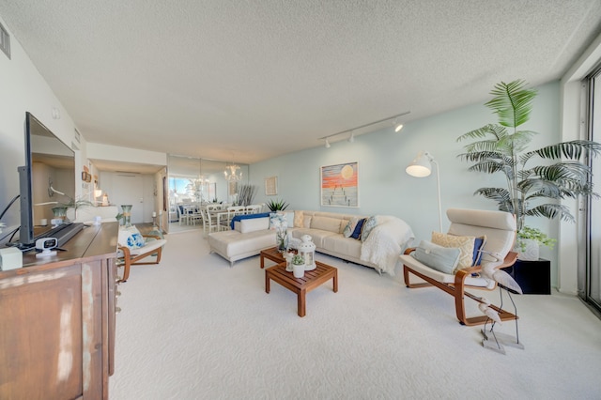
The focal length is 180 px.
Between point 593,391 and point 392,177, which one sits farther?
point 392,177

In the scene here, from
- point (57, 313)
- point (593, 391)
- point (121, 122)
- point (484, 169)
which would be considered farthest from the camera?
point (121, 122)

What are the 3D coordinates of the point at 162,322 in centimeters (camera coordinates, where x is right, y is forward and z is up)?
(-132, 177, -118)

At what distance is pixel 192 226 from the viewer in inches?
251

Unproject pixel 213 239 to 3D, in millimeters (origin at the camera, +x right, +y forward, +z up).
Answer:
(-1633, 3463, -750)

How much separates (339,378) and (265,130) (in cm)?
371

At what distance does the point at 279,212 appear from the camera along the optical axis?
4438mm

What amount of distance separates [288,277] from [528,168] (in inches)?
131

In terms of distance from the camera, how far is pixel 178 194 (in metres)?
5.95

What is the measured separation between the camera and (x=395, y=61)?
1.81 m

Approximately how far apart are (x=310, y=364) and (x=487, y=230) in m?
2.36

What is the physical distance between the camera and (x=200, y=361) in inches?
53.9

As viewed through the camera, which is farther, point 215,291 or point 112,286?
point 215,291

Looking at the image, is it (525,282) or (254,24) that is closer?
(254,24)

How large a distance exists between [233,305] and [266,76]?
2.54 meters

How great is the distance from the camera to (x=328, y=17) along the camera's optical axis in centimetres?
136

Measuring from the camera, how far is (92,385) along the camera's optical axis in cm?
97

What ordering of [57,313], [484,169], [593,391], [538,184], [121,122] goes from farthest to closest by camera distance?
[121,122] > [484,169] > [538,184] > [593,391] > [57,313]

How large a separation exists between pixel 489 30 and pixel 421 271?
2.23m

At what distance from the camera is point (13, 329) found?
80 centimetres

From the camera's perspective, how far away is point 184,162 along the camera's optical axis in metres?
5.96

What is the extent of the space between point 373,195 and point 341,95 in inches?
84.1

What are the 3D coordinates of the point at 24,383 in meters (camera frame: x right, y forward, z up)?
(-1.25, 0.84, -0.83)
